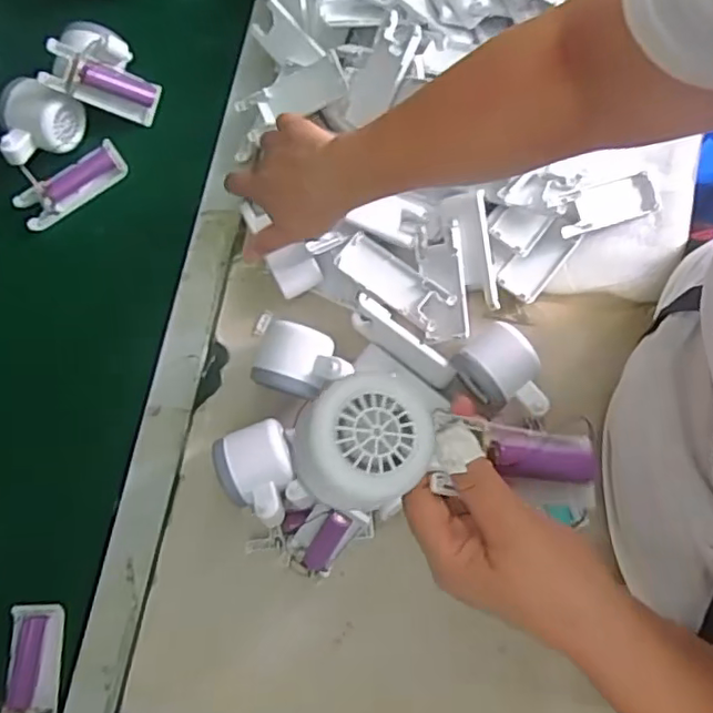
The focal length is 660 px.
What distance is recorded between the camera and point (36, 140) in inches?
24.18

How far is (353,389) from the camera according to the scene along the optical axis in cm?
29.5

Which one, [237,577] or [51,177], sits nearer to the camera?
[237,577]

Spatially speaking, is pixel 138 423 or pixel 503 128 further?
pixel 138 423

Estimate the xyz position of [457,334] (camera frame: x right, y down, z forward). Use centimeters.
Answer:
(8.6, -1.9, 55.6)

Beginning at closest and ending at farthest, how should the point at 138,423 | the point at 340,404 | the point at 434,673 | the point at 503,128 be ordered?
the point at 340,404
the point at 503,128
the point at 434,673
the point at 138,423

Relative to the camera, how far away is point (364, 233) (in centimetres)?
57.2

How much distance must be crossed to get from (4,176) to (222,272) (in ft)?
0.739

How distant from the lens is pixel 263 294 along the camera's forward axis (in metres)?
0.600

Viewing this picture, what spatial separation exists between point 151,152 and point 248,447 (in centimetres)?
31.4

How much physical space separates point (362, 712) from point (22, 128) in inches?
22.57

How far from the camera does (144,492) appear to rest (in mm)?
572

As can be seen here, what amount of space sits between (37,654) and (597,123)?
55.9cm

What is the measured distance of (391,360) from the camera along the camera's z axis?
1.867ft

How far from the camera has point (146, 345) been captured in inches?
23.75

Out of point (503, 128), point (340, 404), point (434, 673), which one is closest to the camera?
point (340, 404)

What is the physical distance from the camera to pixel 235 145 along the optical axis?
0.610 meters

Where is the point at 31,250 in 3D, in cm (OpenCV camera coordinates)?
(-29.6, -9.8, 62.0)

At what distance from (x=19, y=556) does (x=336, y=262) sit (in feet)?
1.129

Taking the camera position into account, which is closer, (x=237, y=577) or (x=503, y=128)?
(x=503, y=128)

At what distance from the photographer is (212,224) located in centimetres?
61.5

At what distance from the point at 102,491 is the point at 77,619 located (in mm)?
100

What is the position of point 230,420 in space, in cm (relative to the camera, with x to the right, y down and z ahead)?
(-10.7, 5.4, 57.7)
